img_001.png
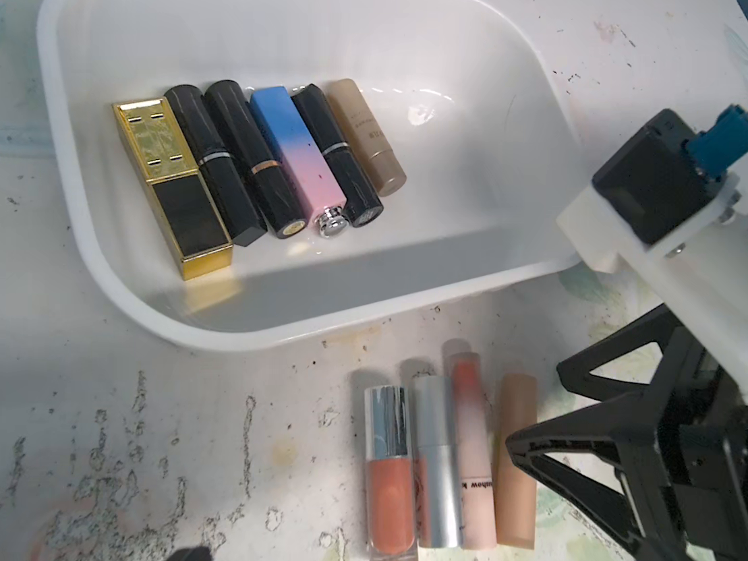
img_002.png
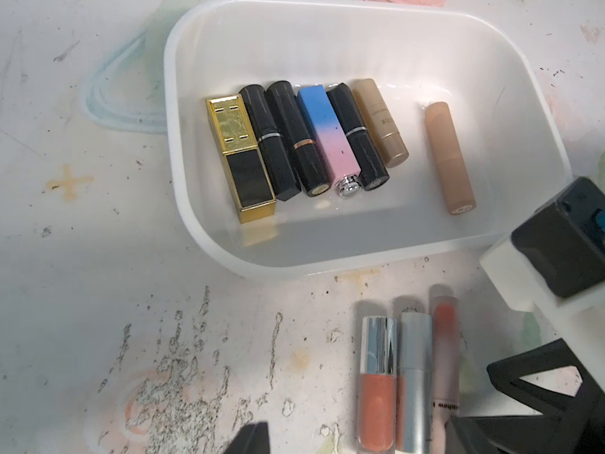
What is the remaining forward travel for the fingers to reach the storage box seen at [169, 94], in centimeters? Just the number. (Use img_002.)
13.8
